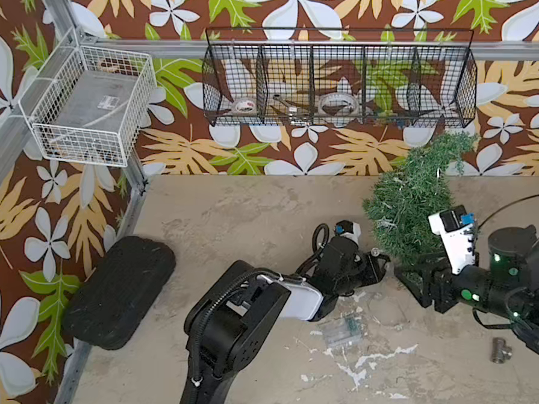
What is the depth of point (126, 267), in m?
0.978
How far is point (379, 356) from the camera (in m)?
0.917
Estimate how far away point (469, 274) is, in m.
0.622
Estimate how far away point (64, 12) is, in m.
0.878
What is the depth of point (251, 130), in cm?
115.6
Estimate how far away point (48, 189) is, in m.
0.877
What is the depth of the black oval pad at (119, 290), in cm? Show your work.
Opposite edges: (87, 342), (151, 238)
Physical size ≈ 24.9 cm
Size in pixels = √((151 - 87)² + (342 - 238)²) = 122 px
Focal length ≈ 440 px
Depth = focal length · physical size / size in pixels = 440 · 24.9 / 122 = 89.8 cm
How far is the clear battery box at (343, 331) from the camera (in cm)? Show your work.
Opposite edges: (322, 337), (364, 325)
Physical size ≈ 9.4 cm
Size in pixels = √((364 - 322)² + (337 - 325)²) = 44 px
Depth = focal length · physical size / size in pixels = 440 · 9.4 / 44 = 94.0 cm
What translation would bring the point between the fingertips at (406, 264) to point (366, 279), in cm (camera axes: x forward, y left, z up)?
20.1, 4.8, -5.0
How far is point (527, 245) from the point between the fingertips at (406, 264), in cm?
22.3
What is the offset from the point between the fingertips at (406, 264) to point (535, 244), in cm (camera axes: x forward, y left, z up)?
-18.9, -12.2, 4.1
